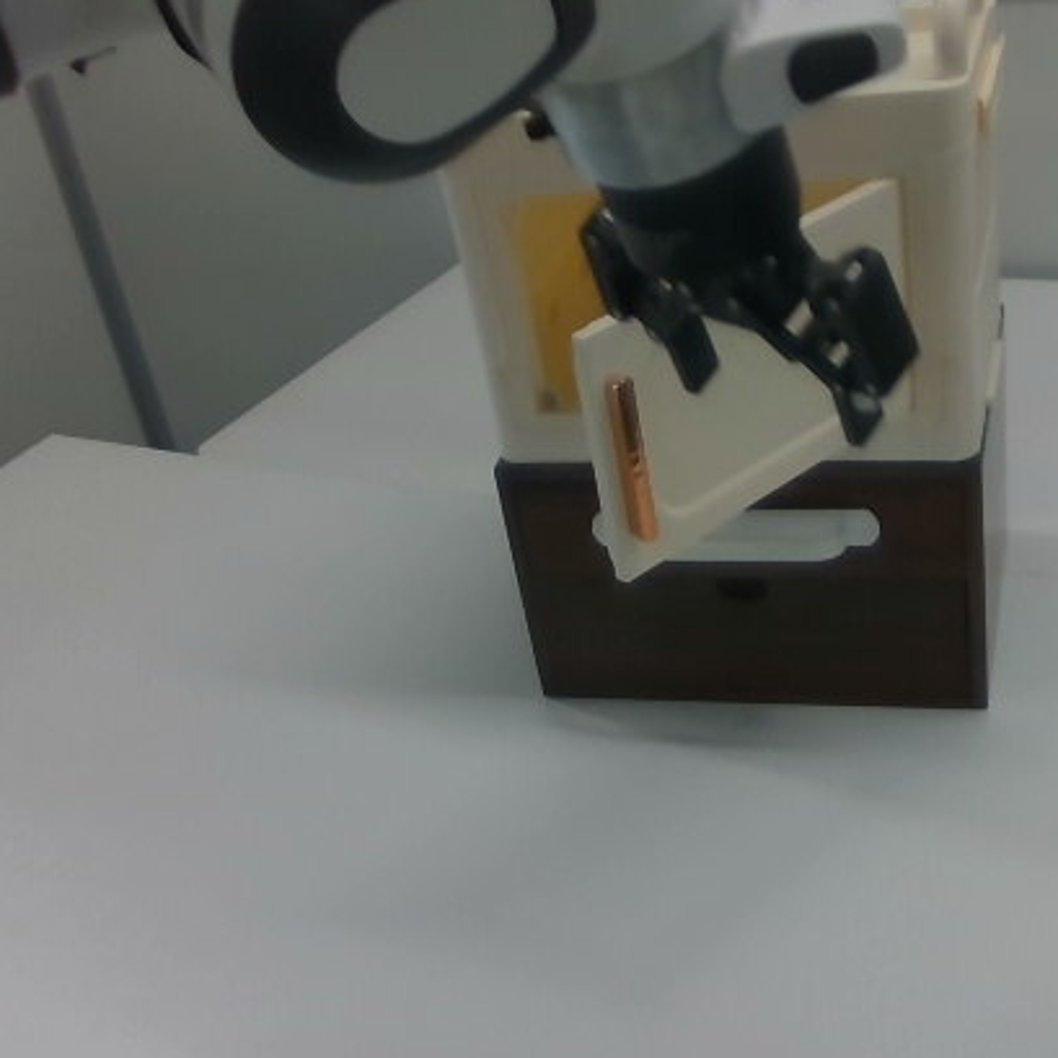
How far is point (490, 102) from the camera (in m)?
0.486
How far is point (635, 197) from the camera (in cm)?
58.4
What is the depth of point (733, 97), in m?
0.543
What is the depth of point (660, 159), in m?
0.555
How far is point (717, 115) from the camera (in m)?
0.547
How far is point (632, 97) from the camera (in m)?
0.533
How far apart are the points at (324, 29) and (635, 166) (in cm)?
13.7
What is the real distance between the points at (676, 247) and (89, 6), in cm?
22.0
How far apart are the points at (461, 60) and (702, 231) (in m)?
0.140
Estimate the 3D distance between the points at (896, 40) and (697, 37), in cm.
7.3
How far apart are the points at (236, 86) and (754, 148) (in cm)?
19.2
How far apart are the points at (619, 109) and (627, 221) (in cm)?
6.7
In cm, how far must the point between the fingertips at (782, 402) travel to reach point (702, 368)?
4.4
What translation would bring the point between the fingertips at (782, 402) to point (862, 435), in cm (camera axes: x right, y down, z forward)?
3.3, 1.9, -3.2
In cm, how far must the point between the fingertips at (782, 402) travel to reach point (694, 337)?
5.1
